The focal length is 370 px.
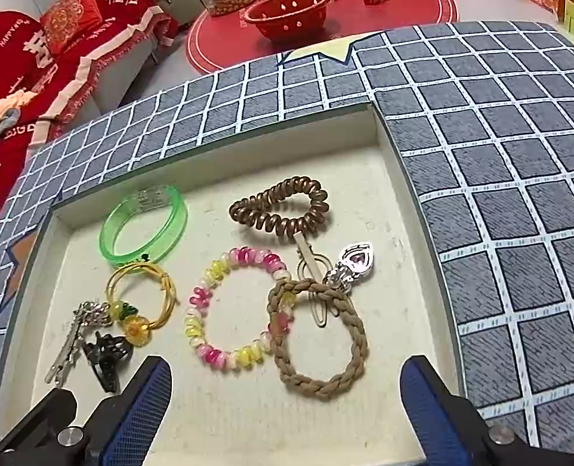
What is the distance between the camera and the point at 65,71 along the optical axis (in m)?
1.245

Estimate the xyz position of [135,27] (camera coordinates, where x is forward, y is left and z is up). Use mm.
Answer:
(1603, 784, 1103)

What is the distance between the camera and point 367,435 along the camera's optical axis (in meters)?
0.146

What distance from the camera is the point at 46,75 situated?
52.32 inches

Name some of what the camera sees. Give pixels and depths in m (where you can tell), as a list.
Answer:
- silver heart charm [353, 260]: 0.198 m
- green bangle [143, 230]
- flower charm [137, 330]: 0.205 m
- braided brown ring [317, 337]
- pink-yellow bead bracelet [234, 313]
- grey grid-pattern cloth [562, 248]: 0.167 m

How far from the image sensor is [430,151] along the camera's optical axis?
237 mm

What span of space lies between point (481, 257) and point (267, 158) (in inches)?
6.24

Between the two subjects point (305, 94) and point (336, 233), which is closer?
point (336, 233)

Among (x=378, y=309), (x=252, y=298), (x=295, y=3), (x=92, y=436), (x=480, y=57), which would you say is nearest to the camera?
(x=92, y=436)

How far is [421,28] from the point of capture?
0.347m

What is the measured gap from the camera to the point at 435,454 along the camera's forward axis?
0.074 m

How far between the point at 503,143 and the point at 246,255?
194mm

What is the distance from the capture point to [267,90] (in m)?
0.343

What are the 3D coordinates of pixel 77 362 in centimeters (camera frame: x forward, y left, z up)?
(21.5, 14.7, -8.7)

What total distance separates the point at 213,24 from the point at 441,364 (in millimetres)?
1056

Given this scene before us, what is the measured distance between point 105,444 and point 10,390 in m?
0.223

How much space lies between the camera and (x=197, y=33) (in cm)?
91.3

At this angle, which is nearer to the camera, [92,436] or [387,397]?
[92,436]
